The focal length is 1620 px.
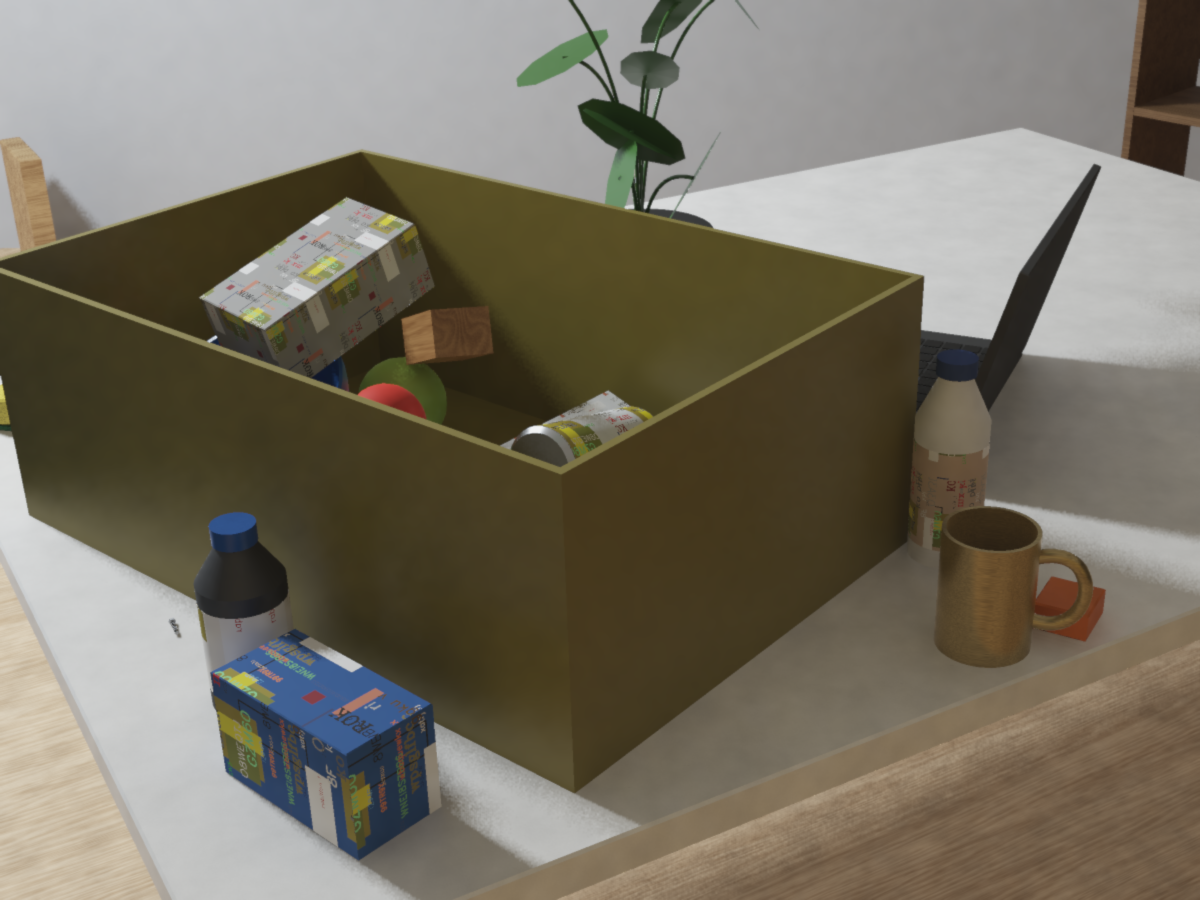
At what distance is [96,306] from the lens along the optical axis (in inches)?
45.79

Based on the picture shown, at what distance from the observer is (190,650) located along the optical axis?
115.6 centimetres

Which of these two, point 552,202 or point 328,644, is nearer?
point 328,644

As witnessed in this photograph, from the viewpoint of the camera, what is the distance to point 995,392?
1465 millimetres

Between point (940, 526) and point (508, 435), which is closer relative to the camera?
point (940, 526)

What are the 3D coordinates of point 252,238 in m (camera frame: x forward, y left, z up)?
(1.447, 0.310, 0.189)

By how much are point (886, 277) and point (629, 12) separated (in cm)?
280.0

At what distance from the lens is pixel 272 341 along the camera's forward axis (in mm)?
1188

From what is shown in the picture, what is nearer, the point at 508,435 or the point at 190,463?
the point at 190,463

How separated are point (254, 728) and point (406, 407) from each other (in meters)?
0.386

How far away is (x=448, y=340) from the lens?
4.444 feet

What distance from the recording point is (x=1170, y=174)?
7.006 feet

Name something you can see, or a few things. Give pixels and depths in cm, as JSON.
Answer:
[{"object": "box", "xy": [321, 289], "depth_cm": 120.6}]

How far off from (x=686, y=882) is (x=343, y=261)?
39.56 inches

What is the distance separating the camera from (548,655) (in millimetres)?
966

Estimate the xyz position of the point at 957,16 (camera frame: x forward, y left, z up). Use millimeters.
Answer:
(3808, -840, 1018)

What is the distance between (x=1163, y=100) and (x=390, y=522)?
6.080 feet

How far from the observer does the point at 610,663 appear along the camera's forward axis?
38.99 inches
